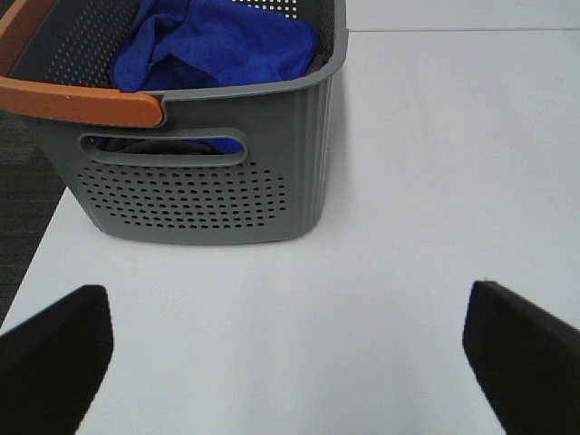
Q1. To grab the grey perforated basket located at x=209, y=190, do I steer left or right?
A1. Left

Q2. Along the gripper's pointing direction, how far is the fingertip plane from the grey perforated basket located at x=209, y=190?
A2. 0.241 m

